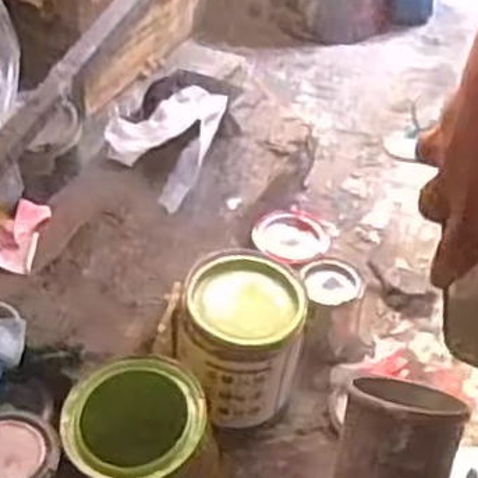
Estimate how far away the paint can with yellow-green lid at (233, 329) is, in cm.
74.4
